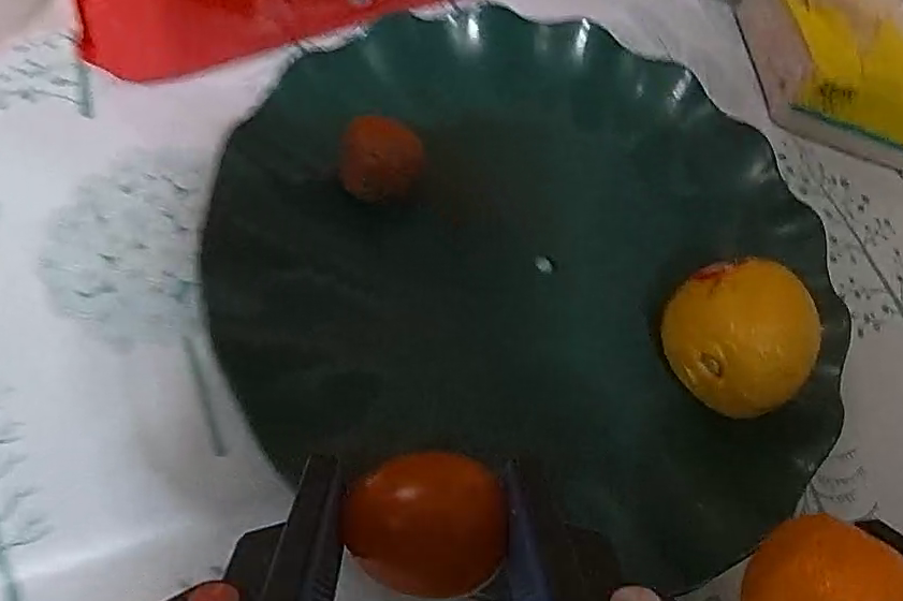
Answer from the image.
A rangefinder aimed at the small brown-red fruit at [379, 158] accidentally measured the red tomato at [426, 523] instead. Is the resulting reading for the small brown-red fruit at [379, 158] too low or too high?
too low

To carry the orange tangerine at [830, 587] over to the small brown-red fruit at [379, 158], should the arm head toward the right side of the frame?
no

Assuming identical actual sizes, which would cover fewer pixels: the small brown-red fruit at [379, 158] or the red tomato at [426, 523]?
the small brown-red fruit

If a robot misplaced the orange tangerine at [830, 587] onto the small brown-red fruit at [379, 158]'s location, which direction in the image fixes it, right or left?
right

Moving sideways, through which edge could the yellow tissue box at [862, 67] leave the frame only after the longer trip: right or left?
left

